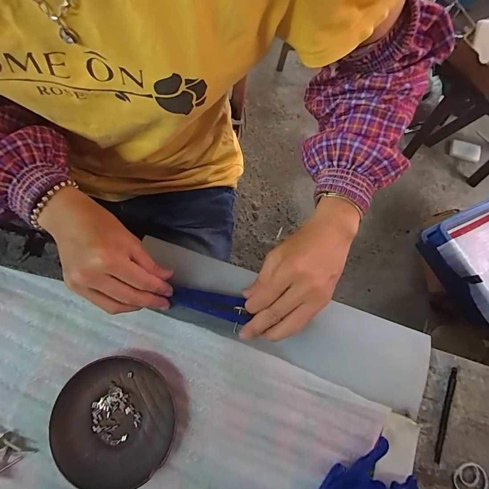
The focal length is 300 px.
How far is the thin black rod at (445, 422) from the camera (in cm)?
31.9
